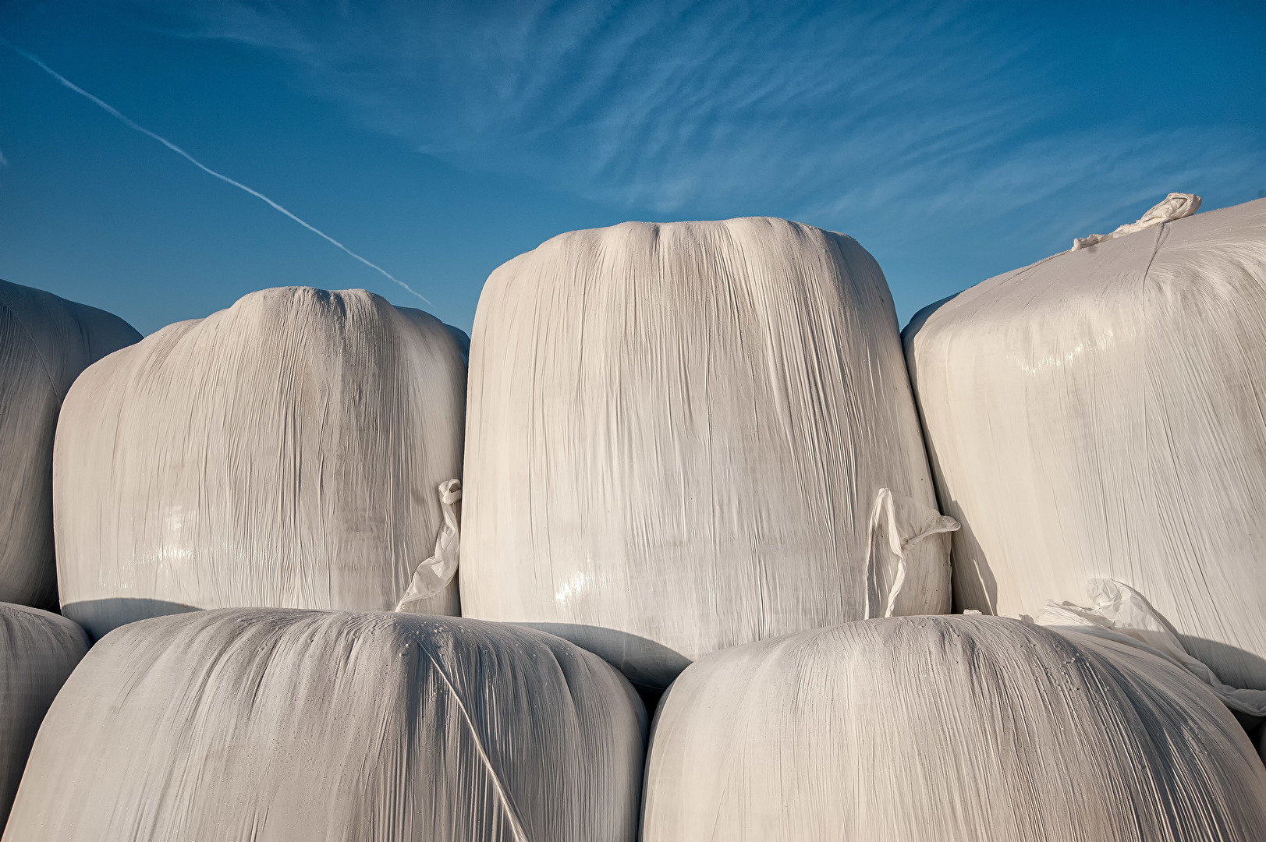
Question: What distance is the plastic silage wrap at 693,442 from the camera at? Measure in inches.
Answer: about 96.3 inches

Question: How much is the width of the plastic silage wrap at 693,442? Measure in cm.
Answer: about 125.3 centimetres

